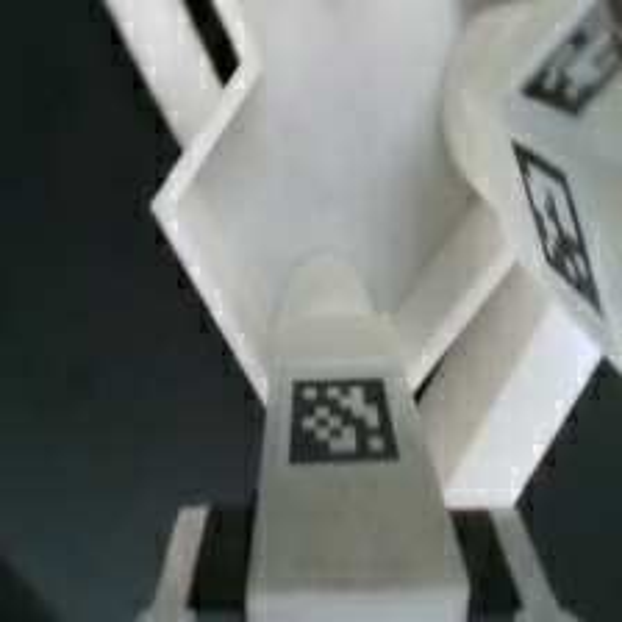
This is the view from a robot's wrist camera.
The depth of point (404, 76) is 0.137 metres.
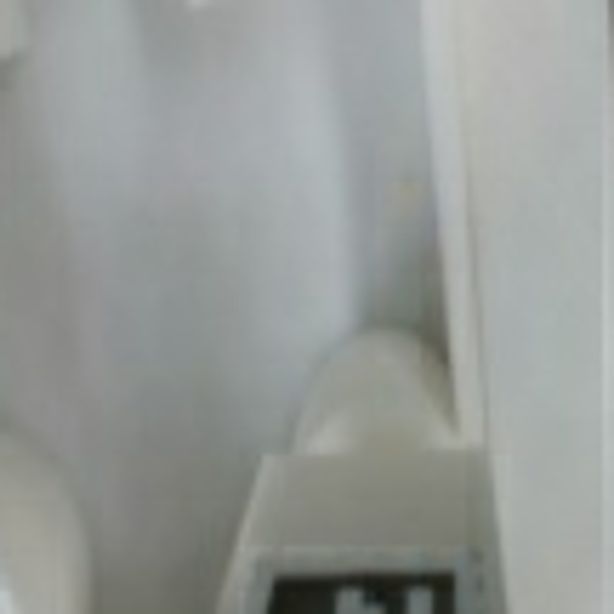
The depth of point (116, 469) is 0.167 metres.
